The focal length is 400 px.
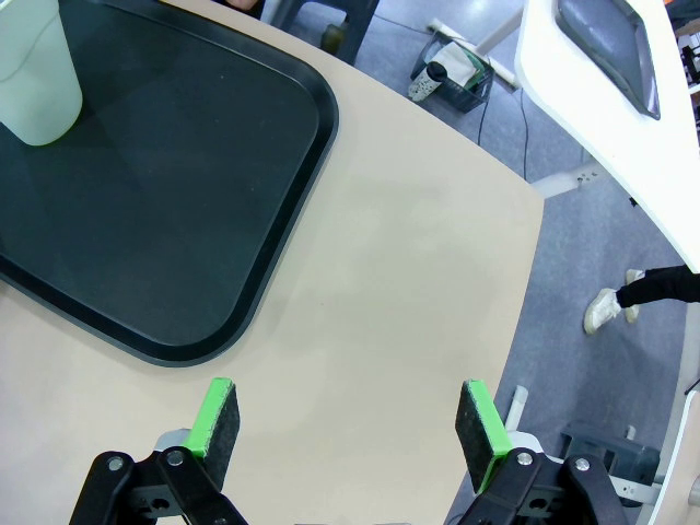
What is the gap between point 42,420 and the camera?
0.709 feet

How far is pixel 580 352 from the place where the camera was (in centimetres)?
154.8

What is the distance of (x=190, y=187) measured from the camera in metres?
0.27

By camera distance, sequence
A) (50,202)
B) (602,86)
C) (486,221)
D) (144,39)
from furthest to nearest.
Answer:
1. (602,86)
2. (486,221)
3. (144,39)
4. (50,202)

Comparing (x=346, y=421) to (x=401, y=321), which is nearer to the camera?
(x=346, y=421)

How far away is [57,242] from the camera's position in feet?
0.77

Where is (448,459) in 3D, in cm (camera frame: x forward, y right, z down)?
(32.7, 9.0, 17.3)

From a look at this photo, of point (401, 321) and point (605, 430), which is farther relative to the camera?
point (605, 430)

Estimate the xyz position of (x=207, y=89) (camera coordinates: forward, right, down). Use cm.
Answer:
(28.5, -11.8, -15.0)

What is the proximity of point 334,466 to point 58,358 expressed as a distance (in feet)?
0.76

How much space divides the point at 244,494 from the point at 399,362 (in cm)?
16.6

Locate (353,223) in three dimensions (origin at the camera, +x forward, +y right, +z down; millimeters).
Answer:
(319, 2, -39)

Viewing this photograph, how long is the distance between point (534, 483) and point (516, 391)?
58.63 inches

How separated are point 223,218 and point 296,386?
138mm

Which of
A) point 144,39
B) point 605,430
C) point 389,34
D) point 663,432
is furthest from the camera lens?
point 663,432

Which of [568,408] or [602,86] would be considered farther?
[568,408]

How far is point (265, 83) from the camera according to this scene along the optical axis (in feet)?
0.99

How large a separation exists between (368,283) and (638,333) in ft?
7.01

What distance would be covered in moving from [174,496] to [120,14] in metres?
0.38

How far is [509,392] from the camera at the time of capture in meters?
1.39

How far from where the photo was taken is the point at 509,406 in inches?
54.46

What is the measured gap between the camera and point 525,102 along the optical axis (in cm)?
164.0

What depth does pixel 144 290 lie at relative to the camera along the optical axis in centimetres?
25.5
